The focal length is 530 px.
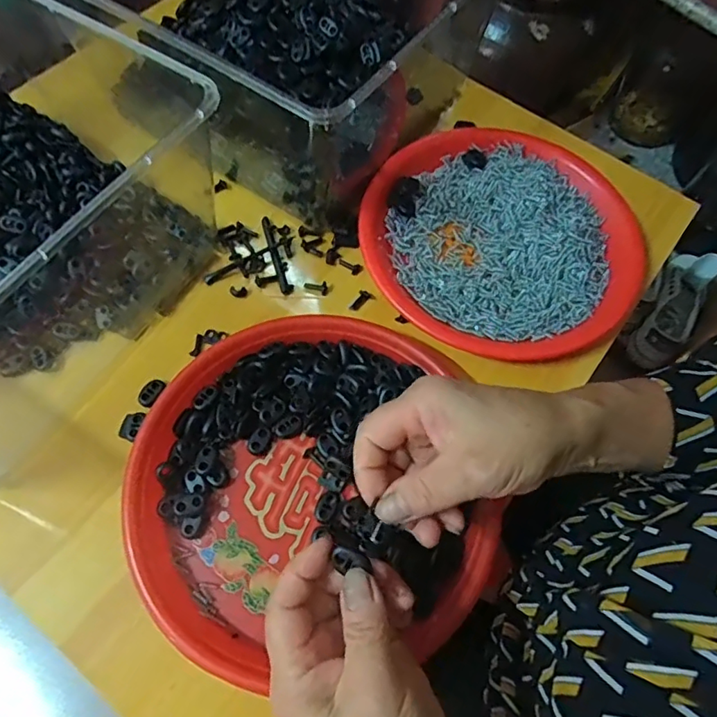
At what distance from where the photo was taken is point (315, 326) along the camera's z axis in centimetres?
39.1

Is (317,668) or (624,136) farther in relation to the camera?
(624,136)

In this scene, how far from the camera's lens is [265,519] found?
352mm

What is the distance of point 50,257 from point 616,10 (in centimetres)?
99.6

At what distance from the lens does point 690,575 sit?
22.9 centimetres

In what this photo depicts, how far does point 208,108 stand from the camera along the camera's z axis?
325mm

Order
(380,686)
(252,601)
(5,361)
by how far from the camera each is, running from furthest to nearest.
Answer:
(5,361), (252,601), (380,686)

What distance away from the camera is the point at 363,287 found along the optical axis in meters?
0.433

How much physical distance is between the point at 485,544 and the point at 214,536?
0.176 metres

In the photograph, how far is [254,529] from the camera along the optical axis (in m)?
0.349

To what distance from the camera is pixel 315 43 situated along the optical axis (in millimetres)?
454

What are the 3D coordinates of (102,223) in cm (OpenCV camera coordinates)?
(-20.4, -10.8, 41.9)

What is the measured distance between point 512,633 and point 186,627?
209 millimetres

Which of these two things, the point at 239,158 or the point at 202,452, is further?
the point at 239,158

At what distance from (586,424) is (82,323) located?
1.189ft

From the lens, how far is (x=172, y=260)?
418 millimetres

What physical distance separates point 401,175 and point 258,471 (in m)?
0.288

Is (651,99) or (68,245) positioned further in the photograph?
(651,99)

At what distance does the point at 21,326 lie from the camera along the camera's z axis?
396mm

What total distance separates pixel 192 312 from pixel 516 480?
0.940 feet

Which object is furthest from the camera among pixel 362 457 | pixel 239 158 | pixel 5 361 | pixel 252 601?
pixel 239 158

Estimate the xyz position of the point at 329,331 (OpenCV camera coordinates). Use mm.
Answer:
(-22, -20, 393)

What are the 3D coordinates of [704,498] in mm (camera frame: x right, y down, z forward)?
(164, 67, 249)
